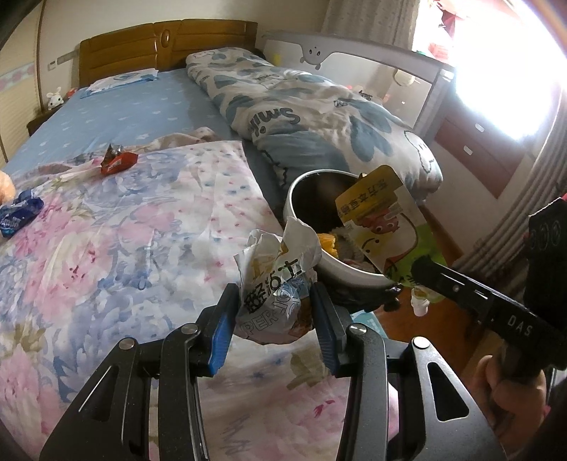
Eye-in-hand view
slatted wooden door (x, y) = Not found.
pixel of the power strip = Not visible.
white round trash bin (x, y) = (354, 278)
nearer of the red wrapper at (117, 161) and the spot at pixel (359, 130) = red wrapper at (117, 161)
the pouch at (383, 216) depth value (mm) = 127
